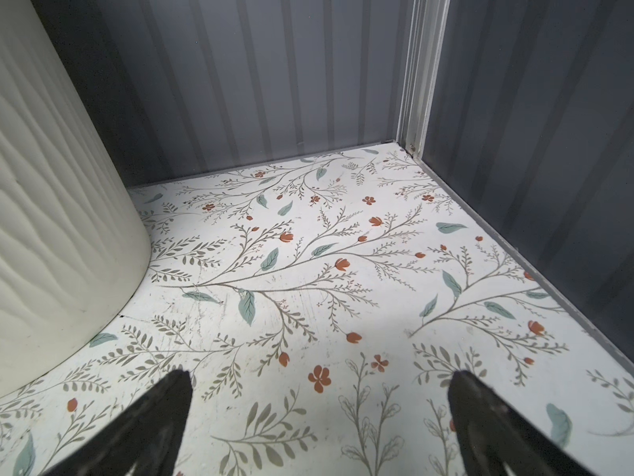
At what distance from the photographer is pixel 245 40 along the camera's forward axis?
360 millimetres

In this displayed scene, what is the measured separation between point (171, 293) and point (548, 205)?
389mm

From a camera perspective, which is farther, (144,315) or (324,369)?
(144,315)

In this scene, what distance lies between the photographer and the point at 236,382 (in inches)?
7.87

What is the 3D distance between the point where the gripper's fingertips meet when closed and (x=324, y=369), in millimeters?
115

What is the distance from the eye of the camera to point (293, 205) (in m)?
0.347

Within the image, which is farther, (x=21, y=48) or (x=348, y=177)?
(x=348, y=177)

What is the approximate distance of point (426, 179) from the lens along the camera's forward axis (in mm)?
366

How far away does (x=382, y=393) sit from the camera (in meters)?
0.187

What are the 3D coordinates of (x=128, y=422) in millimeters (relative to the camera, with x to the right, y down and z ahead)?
(-49, 45, 71)

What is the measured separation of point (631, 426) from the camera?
163 mm

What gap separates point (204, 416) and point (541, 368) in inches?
9.38

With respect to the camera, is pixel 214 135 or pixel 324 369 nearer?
pixel 324 369

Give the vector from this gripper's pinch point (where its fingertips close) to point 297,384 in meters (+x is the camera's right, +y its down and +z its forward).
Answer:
(-0.014, 0.051, 0.101)

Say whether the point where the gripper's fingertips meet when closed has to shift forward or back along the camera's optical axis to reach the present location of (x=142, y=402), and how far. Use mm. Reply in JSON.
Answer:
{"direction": "back", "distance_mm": 17}

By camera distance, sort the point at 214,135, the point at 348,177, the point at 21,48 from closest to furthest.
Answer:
the point at 21,48
the point at 348,177
the point at 214,135

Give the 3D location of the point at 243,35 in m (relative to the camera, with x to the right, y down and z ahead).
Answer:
(-0.099, -0.256, 0.355)

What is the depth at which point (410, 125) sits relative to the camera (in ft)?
1.515

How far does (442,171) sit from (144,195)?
46.4 cm

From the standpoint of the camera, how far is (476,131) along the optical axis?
347 mm

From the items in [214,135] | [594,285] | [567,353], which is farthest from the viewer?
[214,135]

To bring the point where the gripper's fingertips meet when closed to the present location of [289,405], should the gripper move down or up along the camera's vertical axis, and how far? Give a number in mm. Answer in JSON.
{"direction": "down", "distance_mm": 59}

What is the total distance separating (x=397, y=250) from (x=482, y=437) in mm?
208

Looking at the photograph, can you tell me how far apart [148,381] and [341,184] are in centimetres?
28.8

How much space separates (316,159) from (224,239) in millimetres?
199

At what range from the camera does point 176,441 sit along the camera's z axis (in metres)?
0.087

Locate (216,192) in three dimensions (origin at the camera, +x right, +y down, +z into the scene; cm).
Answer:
(-14.4, -6.1, 38.2)
